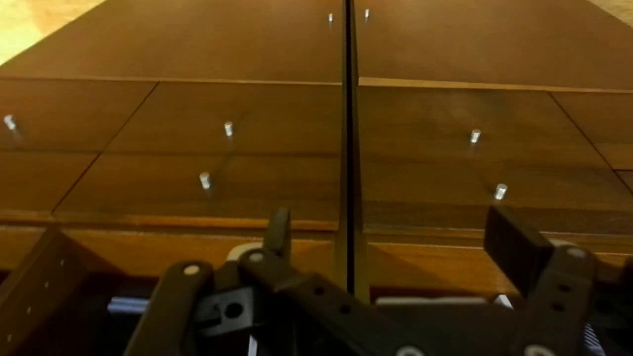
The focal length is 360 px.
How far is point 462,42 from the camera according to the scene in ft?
2.686

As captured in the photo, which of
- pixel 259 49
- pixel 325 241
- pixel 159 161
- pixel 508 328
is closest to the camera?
pixel 508 328

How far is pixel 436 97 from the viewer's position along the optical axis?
2.135 feet

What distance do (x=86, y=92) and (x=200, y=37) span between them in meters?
0.300

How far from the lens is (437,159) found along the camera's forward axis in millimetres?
518

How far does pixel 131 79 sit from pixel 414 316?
74.7 cm

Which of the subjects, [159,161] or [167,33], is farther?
[167,33]

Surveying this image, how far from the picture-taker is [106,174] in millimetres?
493

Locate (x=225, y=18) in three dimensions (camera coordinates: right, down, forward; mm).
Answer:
(-246, -426, 952)

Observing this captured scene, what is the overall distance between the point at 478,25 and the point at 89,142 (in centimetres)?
88.4

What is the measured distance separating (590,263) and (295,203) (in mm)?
356

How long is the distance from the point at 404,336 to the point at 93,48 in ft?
3.095

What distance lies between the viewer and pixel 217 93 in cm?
65.8

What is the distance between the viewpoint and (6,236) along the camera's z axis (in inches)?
17.87

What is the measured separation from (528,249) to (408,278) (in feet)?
1.183

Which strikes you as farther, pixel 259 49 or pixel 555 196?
pixel 259 49

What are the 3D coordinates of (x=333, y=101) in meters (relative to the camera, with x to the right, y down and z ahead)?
(0.026, -0.139, 0.640)

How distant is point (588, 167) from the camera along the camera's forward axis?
510 millimetres

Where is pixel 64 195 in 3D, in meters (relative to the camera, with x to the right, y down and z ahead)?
(-0.326, 0.019, 0.465)

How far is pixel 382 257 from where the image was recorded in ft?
1.456

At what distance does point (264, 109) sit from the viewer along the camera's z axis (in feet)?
2.025

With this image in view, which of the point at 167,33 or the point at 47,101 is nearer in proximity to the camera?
the point at 47,101

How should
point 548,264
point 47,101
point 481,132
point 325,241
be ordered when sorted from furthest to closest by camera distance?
1. point 47,101
2. point 481,132
3. point 325,241
4. point 548,264
